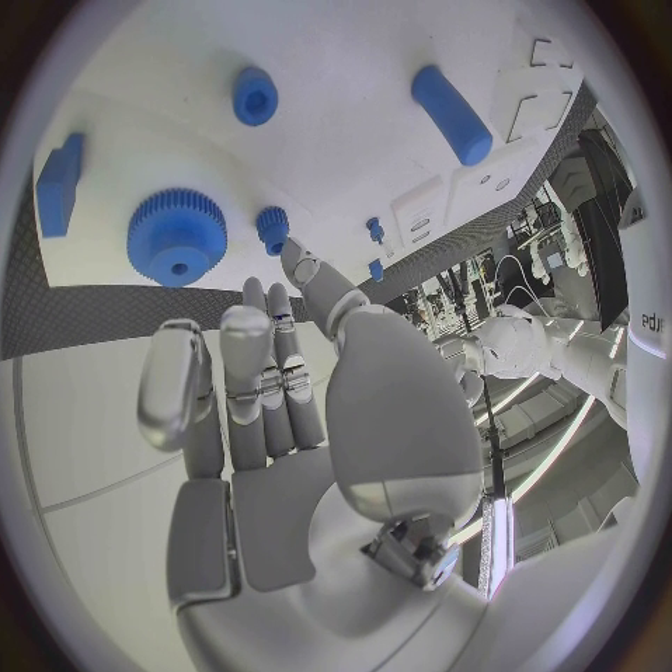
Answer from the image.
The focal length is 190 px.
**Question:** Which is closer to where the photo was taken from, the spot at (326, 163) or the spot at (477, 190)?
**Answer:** the spot at (326, 163)

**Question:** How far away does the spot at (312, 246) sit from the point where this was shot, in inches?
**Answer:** 6.7 in

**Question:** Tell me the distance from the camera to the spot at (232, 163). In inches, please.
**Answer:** 2.7 in

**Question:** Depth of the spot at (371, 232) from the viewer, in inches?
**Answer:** 6.8 in

